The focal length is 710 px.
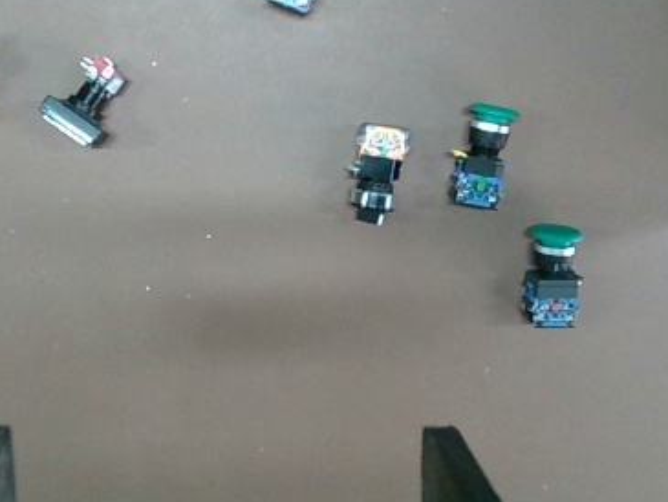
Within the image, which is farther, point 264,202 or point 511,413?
point 511,413

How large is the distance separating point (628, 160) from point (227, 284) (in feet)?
1.105

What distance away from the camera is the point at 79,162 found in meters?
0.551

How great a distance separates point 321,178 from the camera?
57.1 cm

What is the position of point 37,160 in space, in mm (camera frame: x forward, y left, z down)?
(548, 241, -73)

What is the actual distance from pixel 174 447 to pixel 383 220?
0.264 metres

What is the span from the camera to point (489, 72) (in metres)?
0.562

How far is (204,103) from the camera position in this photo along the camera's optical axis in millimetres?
549

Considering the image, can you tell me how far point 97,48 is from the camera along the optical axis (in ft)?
1.746

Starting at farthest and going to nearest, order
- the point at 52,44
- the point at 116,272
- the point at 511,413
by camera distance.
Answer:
the point at 511,413 → the point at 116,272 → the point at 52,44

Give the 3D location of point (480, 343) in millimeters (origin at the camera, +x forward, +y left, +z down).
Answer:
(613, -119, 75)

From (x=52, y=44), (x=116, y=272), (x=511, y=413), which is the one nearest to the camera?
(x=52, y=44)

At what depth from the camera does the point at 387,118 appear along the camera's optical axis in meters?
0.564

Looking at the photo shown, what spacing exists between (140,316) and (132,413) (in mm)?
87

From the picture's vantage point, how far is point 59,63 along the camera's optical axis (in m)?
0.532

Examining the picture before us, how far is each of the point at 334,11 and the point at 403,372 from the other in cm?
30.1

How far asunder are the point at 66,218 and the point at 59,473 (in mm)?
226

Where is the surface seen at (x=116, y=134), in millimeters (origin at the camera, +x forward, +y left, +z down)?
(549, 175, -93)

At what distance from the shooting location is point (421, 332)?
0.606m

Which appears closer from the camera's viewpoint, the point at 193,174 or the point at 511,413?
the point at 193,174

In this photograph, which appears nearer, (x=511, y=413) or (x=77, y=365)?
(x=77, y=365)

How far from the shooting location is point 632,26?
1.850ft

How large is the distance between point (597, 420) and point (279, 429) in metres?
0.268
